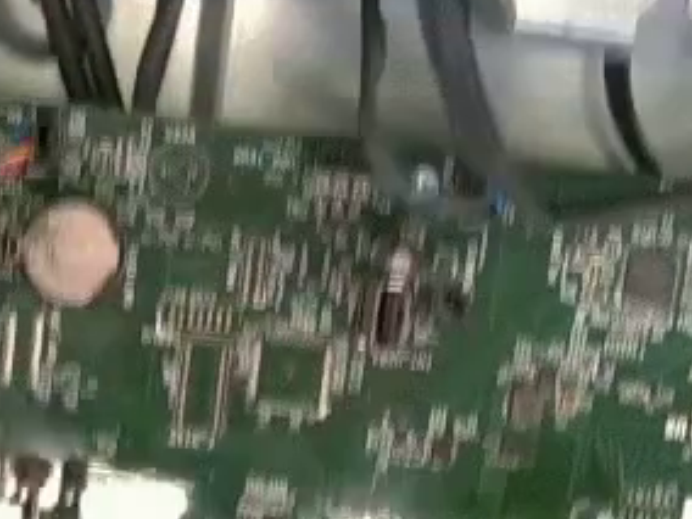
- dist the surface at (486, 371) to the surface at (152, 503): 7.8 centimetres
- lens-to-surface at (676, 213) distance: 22.2 centimetres
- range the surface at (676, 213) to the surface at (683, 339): 2.8 centimetres
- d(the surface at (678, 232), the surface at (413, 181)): 5.9 centimetres
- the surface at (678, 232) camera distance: 22.2 centimetres
